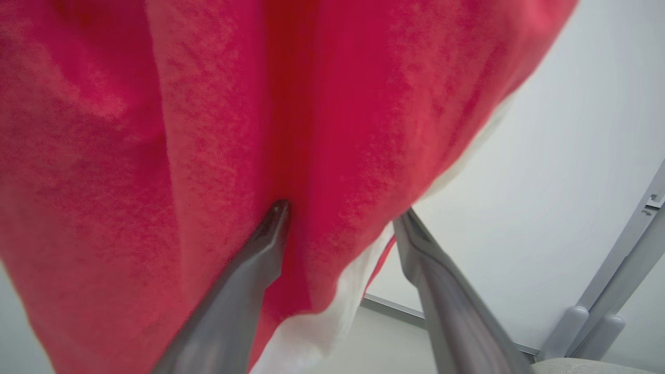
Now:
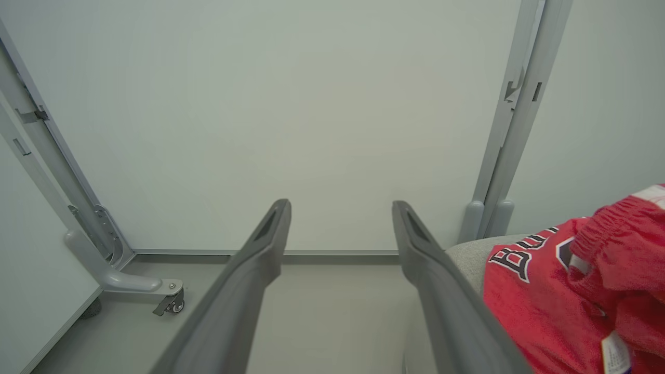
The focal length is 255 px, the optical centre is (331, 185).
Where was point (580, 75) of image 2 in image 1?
out of view
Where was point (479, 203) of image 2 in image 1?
[583, 310]
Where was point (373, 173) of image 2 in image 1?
[470, 243]
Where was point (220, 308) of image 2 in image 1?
on the gripper
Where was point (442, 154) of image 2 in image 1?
[555, 245]
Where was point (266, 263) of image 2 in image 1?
on the gripper
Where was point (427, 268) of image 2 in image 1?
on the gripper
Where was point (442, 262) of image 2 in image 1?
on the gripper
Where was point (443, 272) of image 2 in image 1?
on the gripper
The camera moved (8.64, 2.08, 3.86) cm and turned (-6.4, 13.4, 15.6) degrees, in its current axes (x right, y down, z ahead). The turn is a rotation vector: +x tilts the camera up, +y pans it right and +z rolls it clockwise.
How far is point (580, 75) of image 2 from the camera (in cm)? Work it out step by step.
Match in image 1: out of view, so can't triangulate
Estimated depth ≈ 44.9 cm
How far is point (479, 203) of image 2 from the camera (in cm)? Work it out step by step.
Match in image 1: (583, 310)
Lens distortion: too large to triangulate
Estimated depth ≈ 58.6 cm
